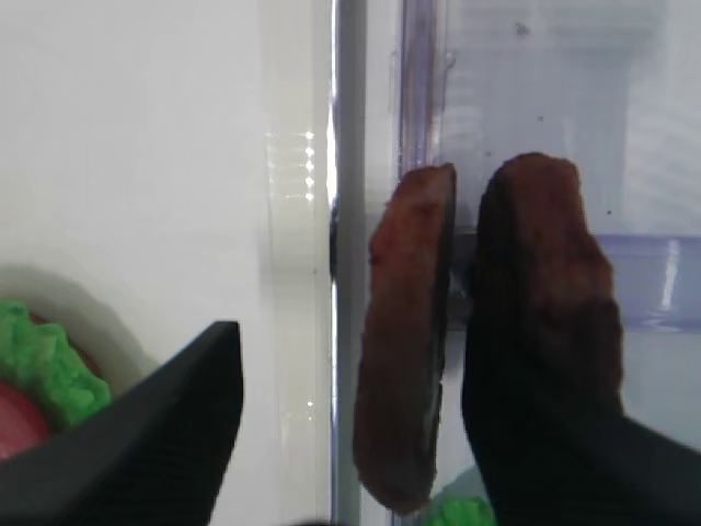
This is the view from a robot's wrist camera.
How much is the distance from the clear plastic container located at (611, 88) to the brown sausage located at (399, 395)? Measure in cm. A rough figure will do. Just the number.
14

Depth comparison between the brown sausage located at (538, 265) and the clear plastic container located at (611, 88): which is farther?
clear plastic container

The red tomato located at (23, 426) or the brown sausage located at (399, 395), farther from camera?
red tomato

